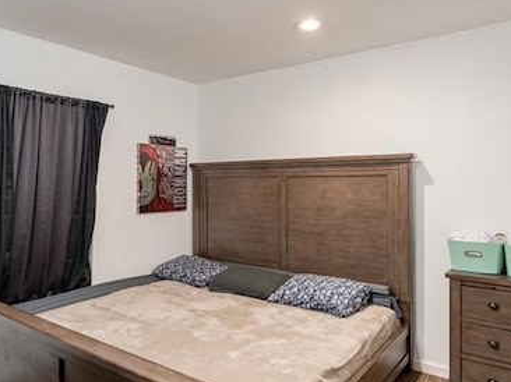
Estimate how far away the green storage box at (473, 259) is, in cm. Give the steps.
Edge pixels: (449, 255), (504, 258)
True size ≈ 34.0 cm
Apparent size = √((504 - 449)² + (258 - 255)²) = 55 px
Focal length ≈ 410 px
Depth = focal length × true size / apparent size = 410 × 34.0 / 55 = 253.5 cm
